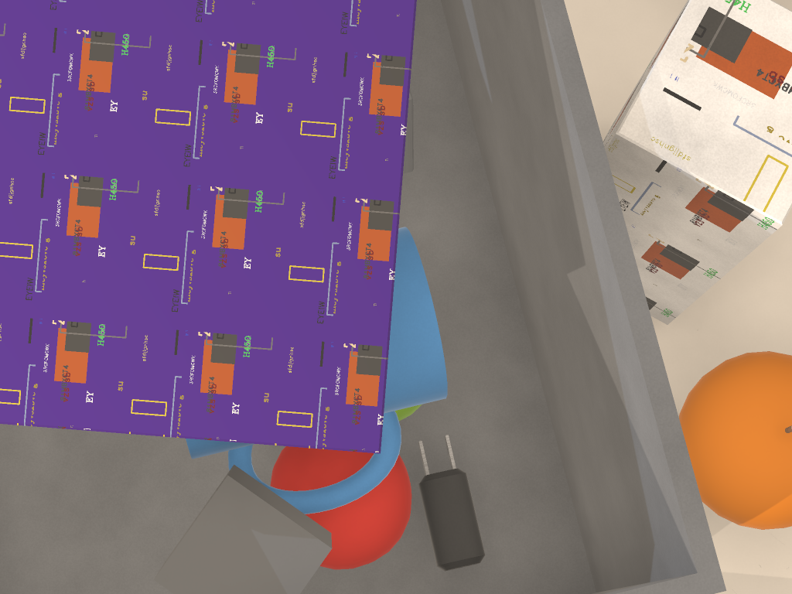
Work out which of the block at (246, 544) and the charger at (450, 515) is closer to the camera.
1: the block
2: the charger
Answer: 1: the block
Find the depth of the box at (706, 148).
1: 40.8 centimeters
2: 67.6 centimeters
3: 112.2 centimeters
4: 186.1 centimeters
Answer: 2: 67.6 centimeters
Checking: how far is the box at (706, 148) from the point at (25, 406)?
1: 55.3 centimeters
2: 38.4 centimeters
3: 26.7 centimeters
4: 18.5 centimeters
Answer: 3: 26.7 centimeters
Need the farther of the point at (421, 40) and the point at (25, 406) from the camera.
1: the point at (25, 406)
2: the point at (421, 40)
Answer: 2: the point at (421, 40)
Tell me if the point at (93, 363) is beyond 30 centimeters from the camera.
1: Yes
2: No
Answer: 1: Yes
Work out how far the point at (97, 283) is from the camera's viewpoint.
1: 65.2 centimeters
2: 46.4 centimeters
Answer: 1: 65.2 centimeters
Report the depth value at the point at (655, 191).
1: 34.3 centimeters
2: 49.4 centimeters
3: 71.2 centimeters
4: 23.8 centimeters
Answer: 3: 71.2 centimeters
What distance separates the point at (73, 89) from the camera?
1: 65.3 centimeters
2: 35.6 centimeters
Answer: 1: 65.3 centimeters
